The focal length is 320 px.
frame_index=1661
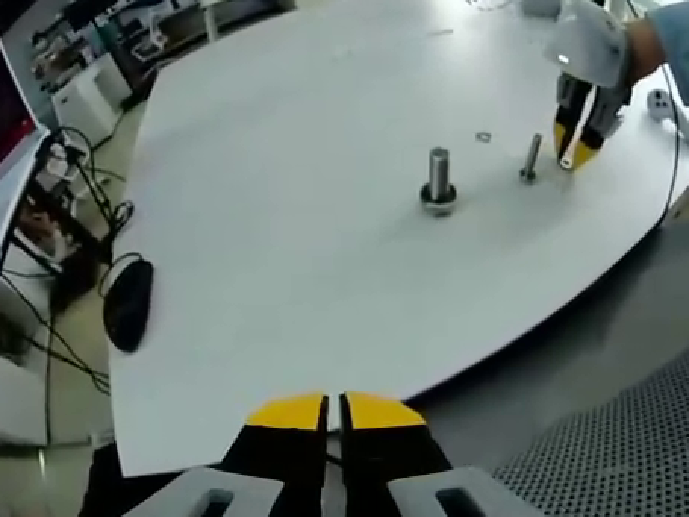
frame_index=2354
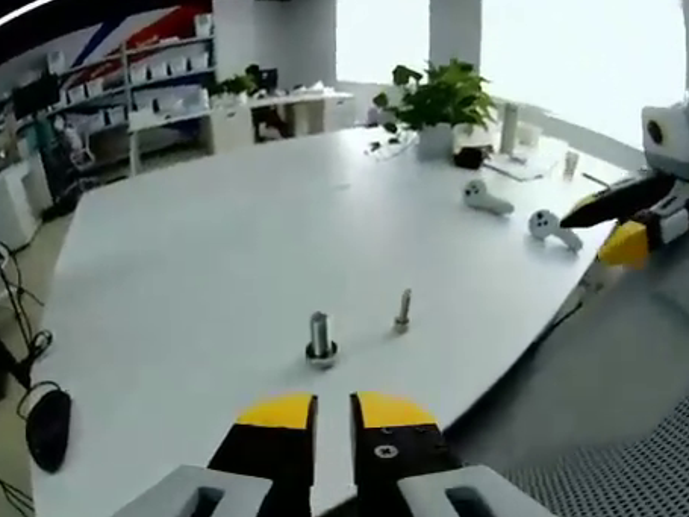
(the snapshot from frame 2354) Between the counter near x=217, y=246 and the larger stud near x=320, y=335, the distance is 33.6 cm.
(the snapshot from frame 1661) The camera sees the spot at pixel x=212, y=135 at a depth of 48.0 cm.
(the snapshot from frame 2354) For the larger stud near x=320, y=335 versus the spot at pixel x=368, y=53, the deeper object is the spot at pixel x=368, y=53.
